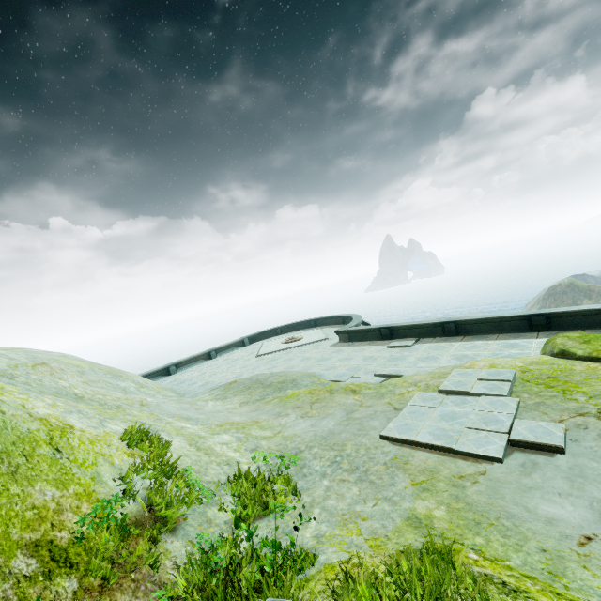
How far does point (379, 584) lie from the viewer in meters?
3.18

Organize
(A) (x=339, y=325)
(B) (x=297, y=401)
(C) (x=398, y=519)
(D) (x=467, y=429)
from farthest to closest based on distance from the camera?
(A) (x=339, y=325) → (B) (x=297, y=401) → (D) (x=467, y=429) → (C) (x=398, y=519)

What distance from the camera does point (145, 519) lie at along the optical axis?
14.6 feet

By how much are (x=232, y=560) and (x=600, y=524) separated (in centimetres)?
481

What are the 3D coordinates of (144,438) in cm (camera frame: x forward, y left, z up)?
(594, 309, -272)

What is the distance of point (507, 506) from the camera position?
4.44 meters

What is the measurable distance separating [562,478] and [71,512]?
7213mm

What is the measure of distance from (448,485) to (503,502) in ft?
2.59

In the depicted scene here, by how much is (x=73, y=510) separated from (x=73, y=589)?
2.92 ft

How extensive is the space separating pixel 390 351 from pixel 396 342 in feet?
4.20

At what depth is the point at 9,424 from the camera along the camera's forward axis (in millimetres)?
4312

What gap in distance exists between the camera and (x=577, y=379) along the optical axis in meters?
7.42

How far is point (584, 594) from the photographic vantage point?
310 centimetres

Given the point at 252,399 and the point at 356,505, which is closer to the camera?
the point at 356,505

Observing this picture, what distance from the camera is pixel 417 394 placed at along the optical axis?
27.8 feet

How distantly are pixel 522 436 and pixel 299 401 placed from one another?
6.47 meters

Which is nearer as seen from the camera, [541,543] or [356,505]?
[541,543]

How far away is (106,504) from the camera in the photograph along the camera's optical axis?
428 cm

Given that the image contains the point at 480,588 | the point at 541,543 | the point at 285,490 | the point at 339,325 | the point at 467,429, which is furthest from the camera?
the point at 339,325

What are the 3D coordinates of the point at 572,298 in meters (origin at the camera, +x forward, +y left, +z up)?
(40.25, -36.41, 0.31)

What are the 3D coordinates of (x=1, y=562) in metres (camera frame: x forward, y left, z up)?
(3.24, 3.23, -2.82)

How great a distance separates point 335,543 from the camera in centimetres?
421

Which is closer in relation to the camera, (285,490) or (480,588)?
(480,588)
